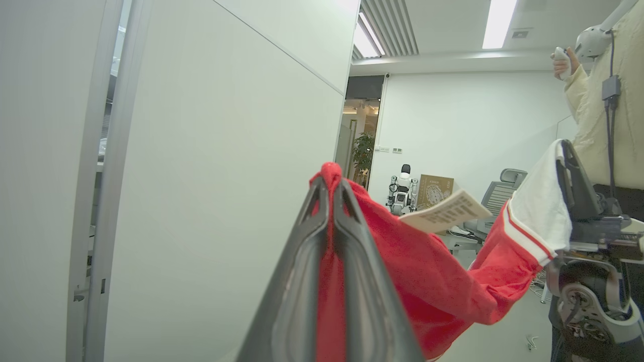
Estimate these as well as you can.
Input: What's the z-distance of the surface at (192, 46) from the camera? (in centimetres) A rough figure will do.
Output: 60 cm.
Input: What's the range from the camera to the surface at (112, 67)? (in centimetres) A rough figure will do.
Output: 47 cm.
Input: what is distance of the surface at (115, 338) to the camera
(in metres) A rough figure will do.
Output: 0.54 m.
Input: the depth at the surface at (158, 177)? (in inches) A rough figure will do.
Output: 23 in.
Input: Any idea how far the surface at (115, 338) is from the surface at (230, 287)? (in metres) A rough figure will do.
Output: 0.33 m.
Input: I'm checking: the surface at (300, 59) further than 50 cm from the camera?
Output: Yes.
